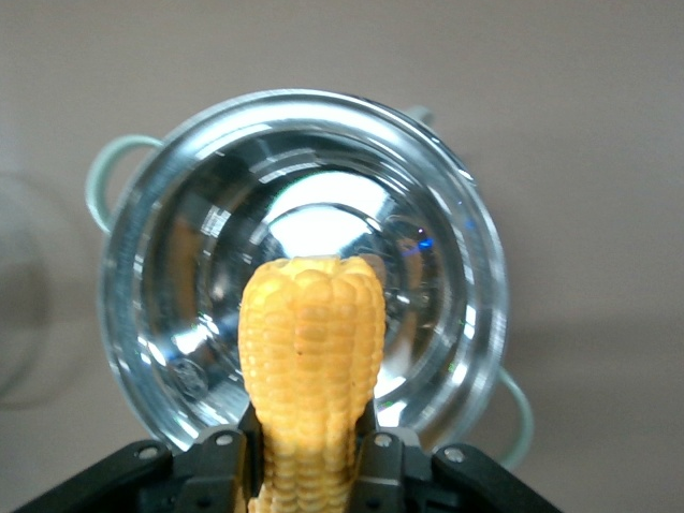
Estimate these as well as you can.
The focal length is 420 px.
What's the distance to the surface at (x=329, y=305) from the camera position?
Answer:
Estimated at 12.4 cm.
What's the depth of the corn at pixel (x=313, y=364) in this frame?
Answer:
Depth: 12.5 cm.
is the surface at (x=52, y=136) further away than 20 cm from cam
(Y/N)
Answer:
Y
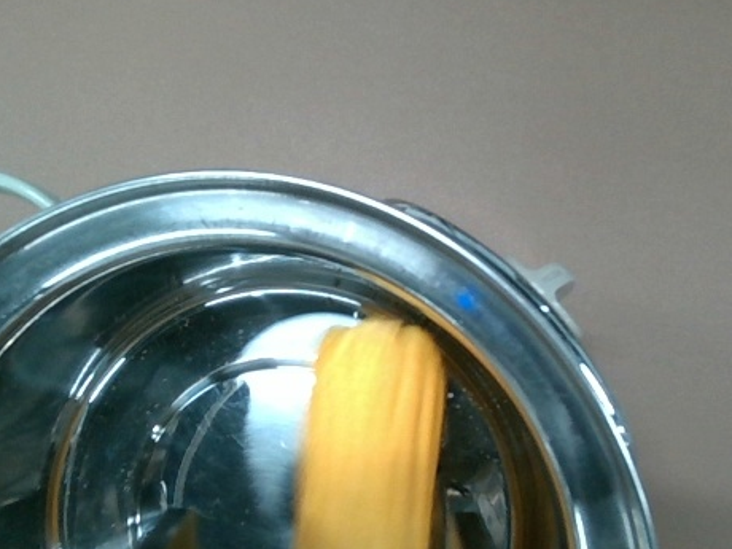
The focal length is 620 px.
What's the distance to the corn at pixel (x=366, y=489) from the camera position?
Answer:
Estimated at 16.3 cm.
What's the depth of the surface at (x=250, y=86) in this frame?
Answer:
Depth: 32.3 cm.
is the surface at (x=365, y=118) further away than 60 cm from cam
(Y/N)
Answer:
N
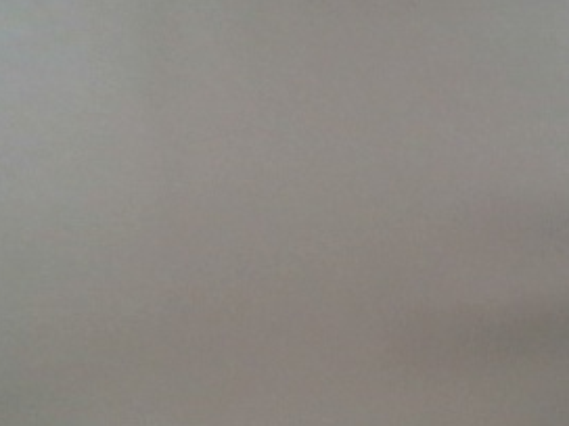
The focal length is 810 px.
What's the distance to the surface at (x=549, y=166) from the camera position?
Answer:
Estimated at 55.4 cm.
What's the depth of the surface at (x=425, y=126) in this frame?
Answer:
Depth: 55.3 cm.
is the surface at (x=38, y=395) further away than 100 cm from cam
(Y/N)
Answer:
N
